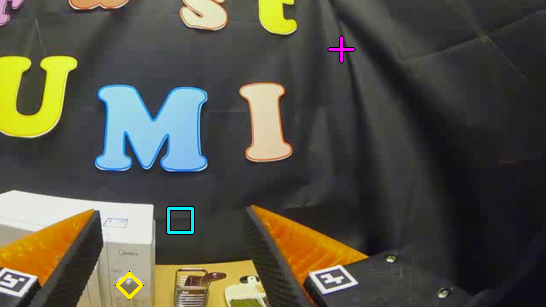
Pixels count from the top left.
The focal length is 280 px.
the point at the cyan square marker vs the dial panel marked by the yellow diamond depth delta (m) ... 0.407
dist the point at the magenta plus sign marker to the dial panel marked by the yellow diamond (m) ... 1.120
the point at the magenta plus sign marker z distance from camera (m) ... 1.059
